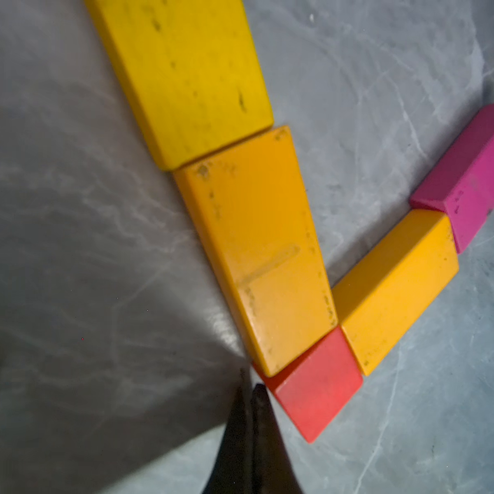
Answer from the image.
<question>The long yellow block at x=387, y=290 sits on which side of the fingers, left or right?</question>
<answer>right</answer>
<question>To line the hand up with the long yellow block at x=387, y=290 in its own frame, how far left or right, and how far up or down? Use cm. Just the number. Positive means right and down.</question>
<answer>(4.9, -2.8)</answer>
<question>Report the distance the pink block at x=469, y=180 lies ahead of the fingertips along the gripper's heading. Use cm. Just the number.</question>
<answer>4.8</answer>
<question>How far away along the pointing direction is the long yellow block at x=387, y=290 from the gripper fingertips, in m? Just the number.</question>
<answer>0.021</answer>
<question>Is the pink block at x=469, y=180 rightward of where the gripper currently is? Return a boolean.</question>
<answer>True</answer>
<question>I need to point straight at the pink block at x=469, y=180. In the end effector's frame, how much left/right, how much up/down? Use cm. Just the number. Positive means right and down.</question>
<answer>(8.7, -5.9)</answer>
